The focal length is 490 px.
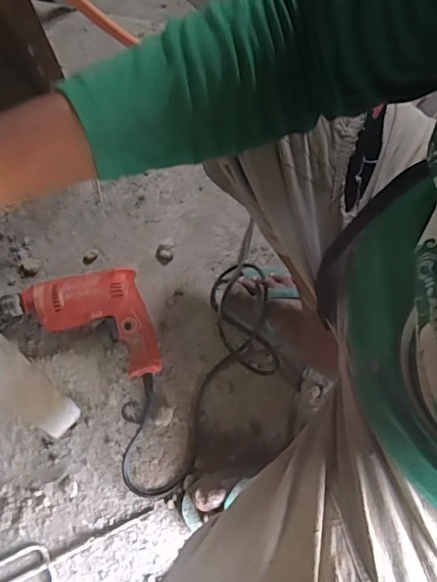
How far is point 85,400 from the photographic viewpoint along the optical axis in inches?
28.24

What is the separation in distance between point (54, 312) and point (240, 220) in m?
0.339

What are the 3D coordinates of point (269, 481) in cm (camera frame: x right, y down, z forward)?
(4.0, 15.0, 38.3)

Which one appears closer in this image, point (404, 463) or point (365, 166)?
point (404, 463)

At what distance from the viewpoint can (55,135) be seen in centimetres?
27.5

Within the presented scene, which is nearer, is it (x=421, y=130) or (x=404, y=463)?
(x=404, y=463)

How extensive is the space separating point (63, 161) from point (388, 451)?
0.290 metres

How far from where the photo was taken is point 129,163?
31.8 centimetres

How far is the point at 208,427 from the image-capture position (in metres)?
0.700

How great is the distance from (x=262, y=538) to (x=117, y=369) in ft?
1.497

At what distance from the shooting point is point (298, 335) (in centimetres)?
64.2

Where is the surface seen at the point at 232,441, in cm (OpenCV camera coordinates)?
(2.0, 21.4, 69.4)

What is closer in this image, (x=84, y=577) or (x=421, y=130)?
(x=421, y=130)

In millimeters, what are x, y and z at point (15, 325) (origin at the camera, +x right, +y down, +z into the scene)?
(-309, 52, 751)

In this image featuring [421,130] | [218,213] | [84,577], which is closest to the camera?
[421,130]

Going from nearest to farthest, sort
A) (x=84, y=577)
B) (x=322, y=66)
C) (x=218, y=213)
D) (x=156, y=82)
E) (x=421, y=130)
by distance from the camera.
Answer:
(x=156, y=82), (x=322, y=66), (x=421, y=130), (x=84, y=577), (x=218, y=213)

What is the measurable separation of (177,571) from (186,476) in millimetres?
353

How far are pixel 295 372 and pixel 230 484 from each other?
0.191m

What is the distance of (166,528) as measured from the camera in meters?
0.651

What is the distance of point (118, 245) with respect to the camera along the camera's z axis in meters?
0.823

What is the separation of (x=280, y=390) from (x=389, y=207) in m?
0.412

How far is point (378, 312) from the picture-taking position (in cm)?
35.0

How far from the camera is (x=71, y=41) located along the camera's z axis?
120.9 centimetres
